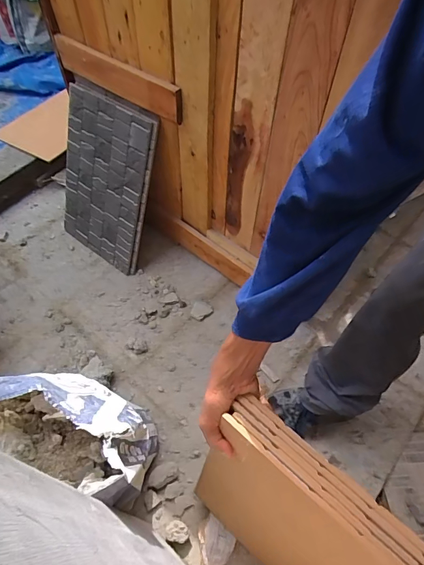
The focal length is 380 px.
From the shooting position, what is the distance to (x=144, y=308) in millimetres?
1067

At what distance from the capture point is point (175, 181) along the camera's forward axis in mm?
1030

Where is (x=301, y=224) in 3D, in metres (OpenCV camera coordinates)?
(0.078, -0.051, 0.333)

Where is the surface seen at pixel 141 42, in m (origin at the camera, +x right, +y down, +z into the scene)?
(-0.141, -0.483, 0.765)

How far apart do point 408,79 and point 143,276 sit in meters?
0.960

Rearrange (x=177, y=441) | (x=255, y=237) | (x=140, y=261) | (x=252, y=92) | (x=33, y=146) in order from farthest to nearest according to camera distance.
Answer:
1. (x=33, y=146)
2. (x=140, y=261)
3. (x=255, y=237)
4. (x=177, y=441)
5. (x=252, y=92)

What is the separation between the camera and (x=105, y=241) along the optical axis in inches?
44.59

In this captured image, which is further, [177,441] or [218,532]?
[177,441]

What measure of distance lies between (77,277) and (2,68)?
4.325ft

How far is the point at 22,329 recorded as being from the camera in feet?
3.356

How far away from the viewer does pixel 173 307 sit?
1068 millimetres

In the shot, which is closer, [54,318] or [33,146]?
[54,318]

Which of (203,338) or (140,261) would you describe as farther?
(140,261)

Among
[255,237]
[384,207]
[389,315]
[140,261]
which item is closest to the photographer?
[384,207]

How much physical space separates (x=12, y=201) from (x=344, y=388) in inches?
46.48

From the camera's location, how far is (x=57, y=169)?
4.251 feet

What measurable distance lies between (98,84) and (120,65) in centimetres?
11.6

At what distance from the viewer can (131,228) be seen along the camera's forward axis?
1.048 m

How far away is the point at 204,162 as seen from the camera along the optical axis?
89.8 centimetres

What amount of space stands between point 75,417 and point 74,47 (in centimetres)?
86.9

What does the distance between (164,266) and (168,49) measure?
571mm

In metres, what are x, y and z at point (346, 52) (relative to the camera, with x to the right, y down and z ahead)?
(0.196, -0.336, 0.555)

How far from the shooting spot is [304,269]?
342mm
